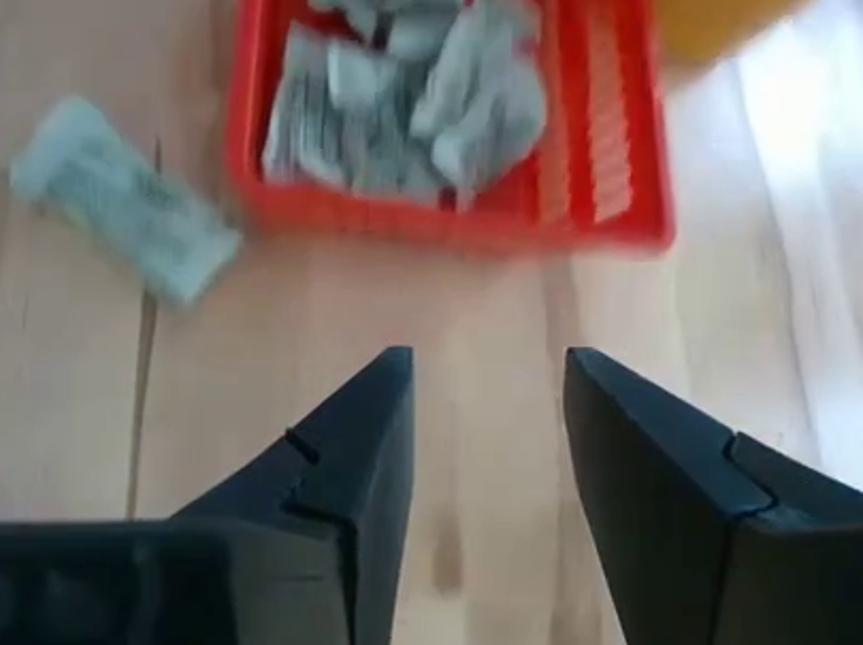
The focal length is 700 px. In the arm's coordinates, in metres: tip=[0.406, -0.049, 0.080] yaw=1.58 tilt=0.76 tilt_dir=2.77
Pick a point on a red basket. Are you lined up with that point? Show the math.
Red basket: at (582, 196)
Going straight down, the gripper lands at: (365, 438)
Error right in the picture ~ 0.058 m
Error up in the picture ~ 0.070 m
Picture right, in the arm's axes = (cos(yaw), sin(yaw)) = (cos(1.58), sin(1.58)) = (-0.009, 1.000)
Picture up, in the arm's axes = (-sin(yaw), cos(yaw)) = (-1.000, -0.009)
Move = error right * picture right + error up * picture up = 0.058 * (-0.009, 1.000) + 0.070 * (-1.000, -0.009) = (-0.071, 0.057) m
Goal = tip + move = (0.406, -0.049) + (-0.071, 0.057) = (0.335, 0.008) m
Distance to move = sqrt((-0.071)**2 + 0.057**2) = 0.091 m
Lined up (within 0.02 m)? 0.091 >= 0.02, so no
